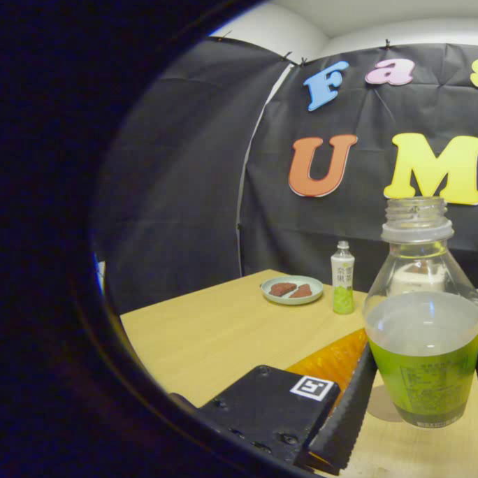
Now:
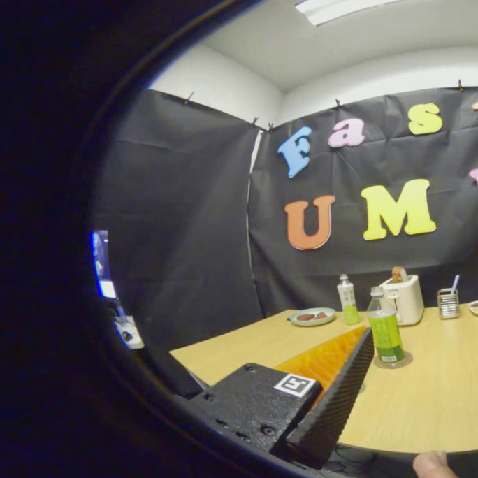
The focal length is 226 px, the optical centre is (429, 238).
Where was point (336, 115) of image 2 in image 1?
[382, 54]
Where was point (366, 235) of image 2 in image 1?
[387, 192]
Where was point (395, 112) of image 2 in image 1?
[455, 61]
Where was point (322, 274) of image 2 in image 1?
[320, 232]
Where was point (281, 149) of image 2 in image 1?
[308, 81]
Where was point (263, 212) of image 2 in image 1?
[267, 147]
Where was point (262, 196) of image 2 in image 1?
[271, 129]
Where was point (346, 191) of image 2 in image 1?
[375, 133]
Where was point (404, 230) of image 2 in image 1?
[439, 194]
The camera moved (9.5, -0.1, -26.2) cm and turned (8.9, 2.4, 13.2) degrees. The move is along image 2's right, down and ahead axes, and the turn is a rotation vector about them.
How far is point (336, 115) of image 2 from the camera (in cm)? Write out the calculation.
In image 1: (382, 54)
Lens distortion: too large to triangulate
Depth by eye ≈ 116.0 cm
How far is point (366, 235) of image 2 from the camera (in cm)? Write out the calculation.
In image 1: (387, 192)
Lens distortion: too large to triangulate
Depth by eye ≈ 104.2 cm
